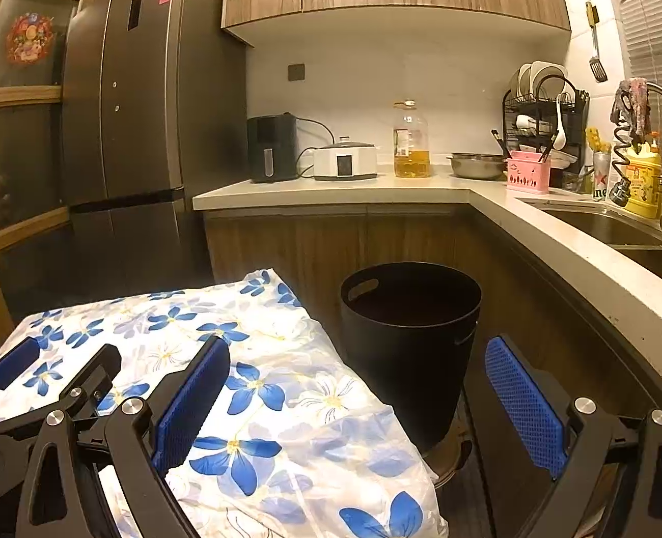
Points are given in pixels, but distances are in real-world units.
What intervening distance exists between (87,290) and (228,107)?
44.76 inches

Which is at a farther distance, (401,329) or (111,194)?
(111,194)

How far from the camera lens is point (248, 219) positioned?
1.091 meters

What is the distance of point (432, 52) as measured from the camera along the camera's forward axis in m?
1.214

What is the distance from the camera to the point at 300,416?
1.124ft

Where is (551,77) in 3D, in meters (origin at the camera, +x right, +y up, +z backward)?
(0.859, 0.755, -0.842)

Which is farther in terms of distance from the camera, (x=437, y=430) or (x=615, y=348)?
(x=437, y=430)

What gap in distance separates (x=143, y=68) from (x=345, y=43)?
0.967m

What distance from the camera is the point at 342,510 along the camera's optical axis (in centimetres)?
23.4

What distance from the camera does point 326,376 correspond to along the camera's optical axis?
408 millimetres

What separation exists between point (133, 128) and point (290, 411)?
3.554 ft

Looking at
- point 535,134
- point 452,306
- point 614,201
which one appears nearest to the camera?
point 452,306

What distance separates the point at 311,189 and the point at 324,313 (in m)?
0.465

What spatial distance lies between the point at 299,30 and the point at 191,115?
668mm

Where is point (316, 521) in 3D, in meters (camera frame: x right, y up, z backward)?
(-0.019, -0.237, -0.224)

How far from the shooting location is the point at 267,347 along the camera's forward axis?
47.5 centimetres

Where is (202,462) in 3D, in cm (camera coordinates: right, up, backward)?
(-14.5, -21.4, -27.8)

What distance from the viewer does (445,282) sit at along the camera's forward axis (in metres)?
0.545

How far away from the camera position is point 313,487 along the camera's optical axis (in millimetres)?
255

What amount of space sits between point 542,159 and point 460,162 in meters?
0.451

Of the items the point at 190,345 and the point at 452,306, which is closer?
the point at 190,345

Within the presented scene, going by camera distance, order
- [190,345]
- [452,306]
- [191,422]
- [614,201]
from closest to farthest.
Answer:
[191,422] < [190,345] < [452,306] < [614,201]

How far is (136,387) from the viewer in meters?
0.366
